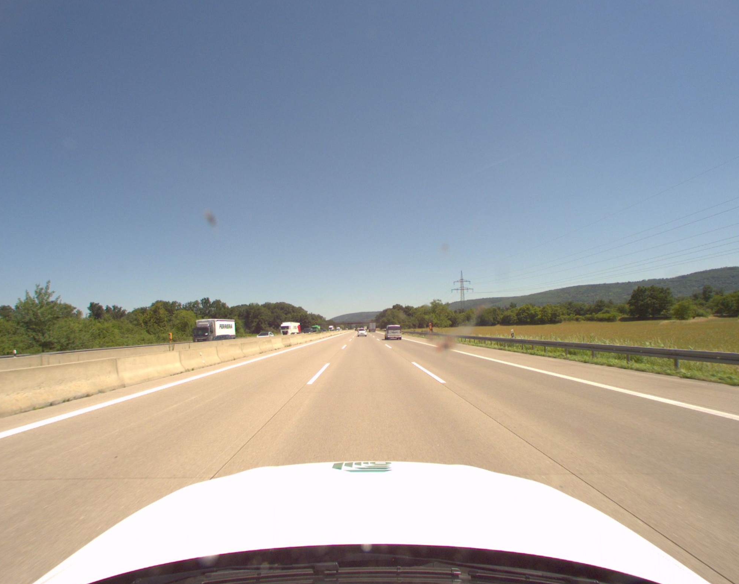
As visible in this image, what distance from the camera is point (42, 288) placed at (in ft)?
113

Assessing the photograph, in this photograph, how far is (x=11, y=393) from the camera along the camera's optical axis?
6600 millimetres

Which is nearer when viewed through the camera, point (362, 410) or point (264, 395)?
point (362, 410)

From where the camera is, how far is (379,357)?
1822 cm

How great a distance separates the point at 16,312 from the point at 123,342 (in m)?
13.5

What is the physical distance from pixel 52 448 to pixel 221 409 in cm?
261

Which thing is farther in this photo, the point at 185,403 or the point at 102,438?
the point at 185,403

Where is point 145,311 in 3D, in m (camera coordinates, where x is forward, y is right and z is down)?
(59.74, -37.92, 3.36)

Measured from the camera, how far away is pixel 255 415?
611 cm

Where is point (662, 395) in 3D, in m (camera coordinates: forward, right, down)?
(7.63, 6.11, 2.16)

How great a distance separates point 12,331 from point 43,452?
137ft

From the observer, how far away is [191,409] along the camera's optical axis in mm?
6712

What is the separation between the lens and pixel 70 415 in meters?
6.32

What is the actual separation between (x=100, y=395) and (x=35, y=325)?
128 ft

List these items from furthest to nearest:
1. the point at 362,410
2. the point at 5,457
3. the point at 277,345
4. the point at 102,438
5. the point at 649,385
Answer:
the point at 277,345
the point at 649,385
the point at 362,410
the point at 102,438
the point at 5,457

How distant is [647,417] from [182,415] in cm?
786

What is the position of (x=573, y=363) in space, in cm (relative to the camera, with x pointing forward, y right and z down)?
(1446, 808, 283)

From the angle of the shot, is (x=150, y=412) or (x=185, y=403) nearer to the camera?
(x=150, y=412)

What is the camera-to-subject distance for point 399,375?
11492 millimetres

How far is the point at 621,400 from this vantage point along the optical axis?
7.18 m

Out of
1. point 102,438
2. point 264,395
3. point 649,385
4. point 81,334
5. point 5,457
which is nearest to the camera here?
point 5,457

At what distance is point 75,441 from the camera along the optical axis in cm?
482

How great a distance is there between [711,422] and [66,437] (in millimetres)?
9673
